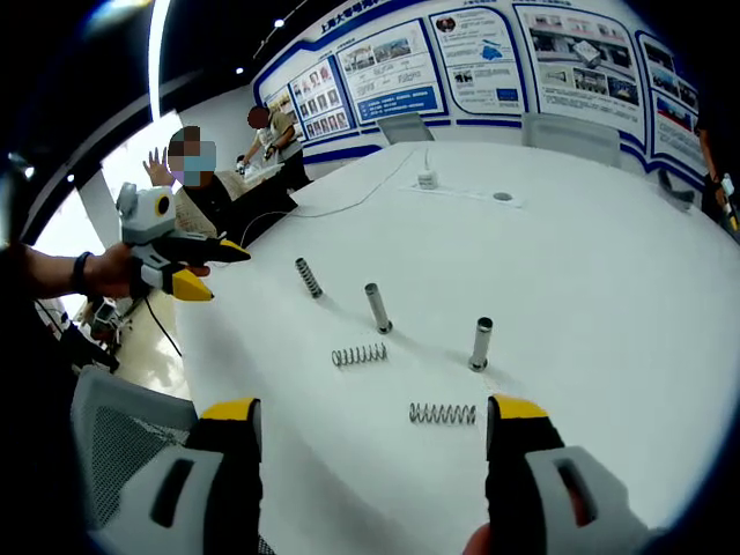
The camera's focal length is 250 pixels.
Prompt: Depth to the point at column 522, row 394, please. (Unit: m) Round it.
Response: I'd estimate 0.16 m.

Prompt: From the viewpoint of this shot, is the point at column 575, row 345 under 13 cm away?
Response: no

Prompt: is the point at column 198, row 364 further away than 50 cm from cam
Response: no

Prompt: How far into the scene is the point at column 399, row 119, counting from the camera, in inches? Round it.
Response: The point at column 399, row 119 sits about 54 in away.

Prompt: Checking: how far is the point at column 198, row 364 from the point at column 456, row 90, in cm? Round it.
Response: My estimate is 238 cm.

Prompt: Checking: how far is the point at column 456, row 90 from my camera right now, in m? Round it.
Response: Maybe 1.51 m.

